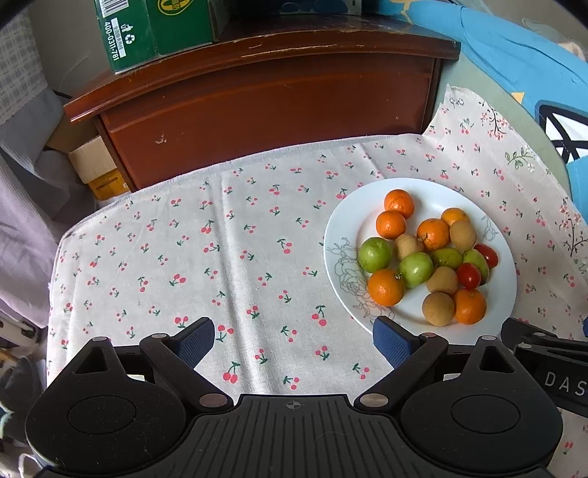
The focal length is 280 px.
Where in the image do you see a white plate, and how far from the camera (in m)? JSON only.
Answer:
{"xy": [504, 294], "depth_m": 0.206}

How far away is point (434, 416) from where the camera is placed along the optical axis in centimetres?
5.0

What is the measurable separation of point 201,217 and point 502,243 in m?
0.337

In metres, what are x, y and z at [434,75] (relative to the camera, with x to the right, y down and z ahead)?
(0.196, -0.251, 0.289)

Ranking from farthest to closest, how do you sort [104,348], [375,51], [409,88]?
[409,88], [375,51], [104,348]

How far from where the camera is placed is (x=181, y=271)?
0.842 feet

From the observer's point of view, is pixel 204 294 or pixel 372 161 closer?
pixel 204 294

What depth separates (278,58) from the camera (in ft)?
0.748

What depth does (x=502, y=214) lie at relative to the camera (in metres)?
0.270

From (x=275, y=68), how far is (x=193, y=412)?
0.306 metres

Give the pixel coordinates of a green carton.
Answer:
[158,33]

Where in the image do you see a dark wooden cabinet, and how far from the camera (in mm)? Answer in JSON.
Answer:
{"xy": [272, 96], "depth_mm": 278}

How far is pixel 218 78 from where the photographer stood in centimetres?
24.0

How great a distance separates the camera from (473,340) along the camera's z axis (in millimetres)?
186

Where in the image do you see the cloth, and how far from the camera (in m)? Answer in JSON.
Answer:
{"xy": [183, 257], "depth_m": 0.266}

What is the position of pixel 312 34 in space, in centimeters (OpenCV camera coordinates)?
(1.8, -22.2, 21.3)

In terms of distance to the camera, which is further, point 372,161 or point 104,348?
point 372,161

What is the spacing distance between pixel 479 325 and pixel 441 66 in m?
0.356

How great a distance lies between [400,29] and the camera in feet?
0.776

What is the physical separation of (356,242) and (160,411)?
22.8 centimetres

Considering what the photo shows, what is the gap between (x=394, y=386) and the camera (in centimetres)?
6.6
